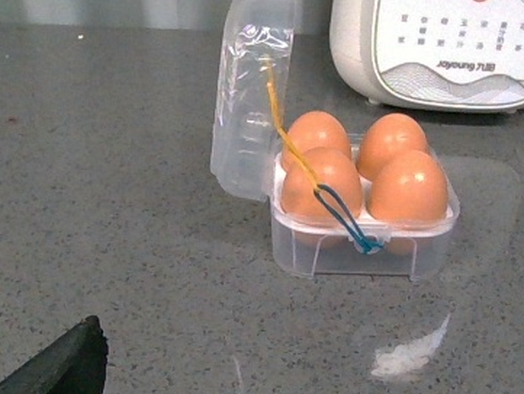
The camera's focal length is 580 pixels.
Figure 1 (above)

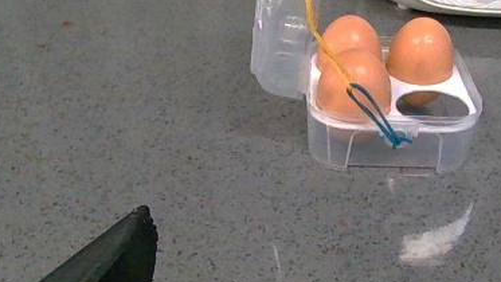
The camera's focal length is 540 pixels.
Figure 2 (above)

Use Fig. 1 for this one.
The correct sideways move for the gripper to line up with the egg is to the right.
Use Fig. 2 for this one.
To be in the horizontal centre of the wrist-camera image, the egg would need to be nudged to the left.
